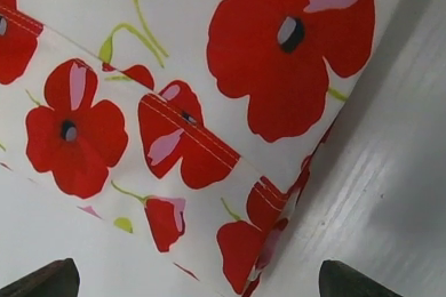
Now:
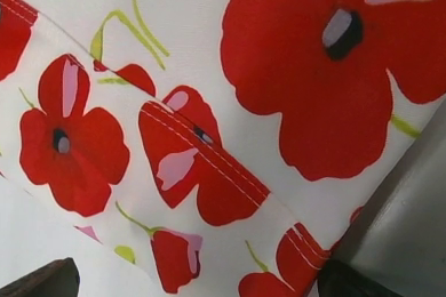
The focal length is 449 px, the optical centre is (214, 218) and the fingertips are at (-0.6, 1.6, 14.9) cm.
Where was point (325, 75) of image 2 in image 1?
[280, 64]
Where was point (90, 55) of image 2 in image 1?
[99, 58]
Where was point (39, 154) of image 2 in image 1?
[46, 145]
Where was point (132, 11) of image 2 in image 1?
[139, 23]
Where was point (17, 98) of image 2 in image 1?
[23, 99]
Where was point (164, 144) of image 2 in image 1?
[156, 128]
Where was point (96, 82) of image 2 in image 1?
[104, 80]
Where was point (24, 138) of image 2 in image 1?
[31, 132]
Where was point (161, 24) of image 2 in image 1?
[159, 33]
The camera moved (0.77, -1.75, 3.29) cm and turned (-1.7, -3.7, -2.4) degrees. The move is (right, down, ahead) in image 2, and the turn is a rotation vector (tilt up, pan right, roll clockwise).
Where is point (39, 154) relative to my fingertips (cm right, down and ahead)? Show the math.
In image 1: (46, 145)
Lens distortion: small
Corrected for the turn = (46, 145) rotated by (1.7, 3.7, 2.4) degrees = (81, 127)
Shift in x = 81 - 39 = 42 px
Pixels from centre = 81 - 214 = -133 px
Depth = (focal length · move right - pixels from centre · move ahead) / shift = (449 · 0.77 - (-133) · 3.29) / 42 = (345.73 - (-437.57)) / 42 = 783.3 / 42 = 18.6 cm
Right of the camera = (x - centre x) · depth / focal length = (39 - 214) · 18.6 / 449 = -7.2 cm
Down from the camera = (y - centre y) · depth / focal length = (154 - 218) · 18.6 / 449 = -2.7 cm
Offset = (right, down, depth) - fingertips = (-7.2, -2.7, 18.6) - (-0.6, 1.6, 14.9) = (-6.6, -4.3, 3.7) cm
Between the fingers? no
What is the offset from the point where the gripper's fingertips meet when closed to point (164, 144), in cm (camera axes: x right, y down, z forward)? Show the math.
In image 1: (156, 128)
Lens distortion: small
Corrected for the turn = (156, 128) rotated by (1.7, 3.7, 2.4) degrees = (189, 113)
Shift in y = 113 - 144 = -31 px
Pixels from centre = 113 - 218 = -105 px
Depth = (focal length · move down - pixels from centre · move ahead) / shift = (449 · (-1.75) - (-105) · 3.29) / (-31) = (-785.75 - (-345.45)) / (-31) = -440.3 / (-31) = 14.2 cm
Right of the camera = (x - centre x) · depth / focal length = (164 - 214) · 14.2 / 449 = -1.6 cm
Down from the camera = (y - centre y) · depth / focal length = (144 - 218) · 14.2 / 449 = -2.3 cm
Offset = (right, down, depth) - fingertips = (-1.6, -2.3, 14.2) - (-0.6, 1.6, 14.9) = (-1.0, -3.9, -0.7) cm
Between the fingers? no
